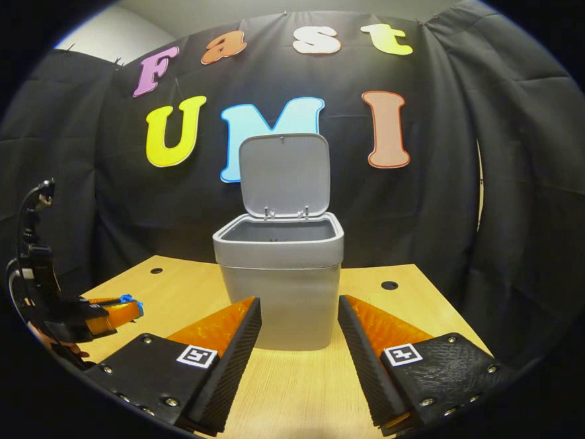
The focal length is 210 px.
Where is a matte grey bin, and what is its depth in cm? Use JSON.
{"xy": [280, 243], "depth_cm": 28.1}
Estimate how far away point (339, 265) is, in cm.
29.2
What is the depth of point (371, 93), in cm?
56.4
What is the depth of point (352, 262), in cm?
71.7
